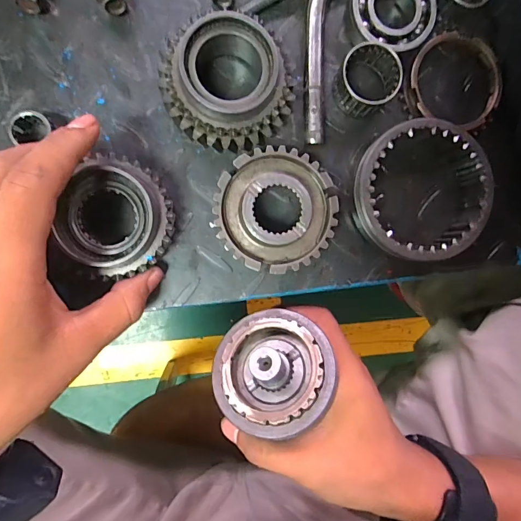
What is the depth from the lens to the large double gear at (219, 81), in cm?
21.5
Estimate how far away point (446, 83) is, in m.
0.234
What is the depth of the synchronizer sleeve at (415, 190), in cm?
23.4
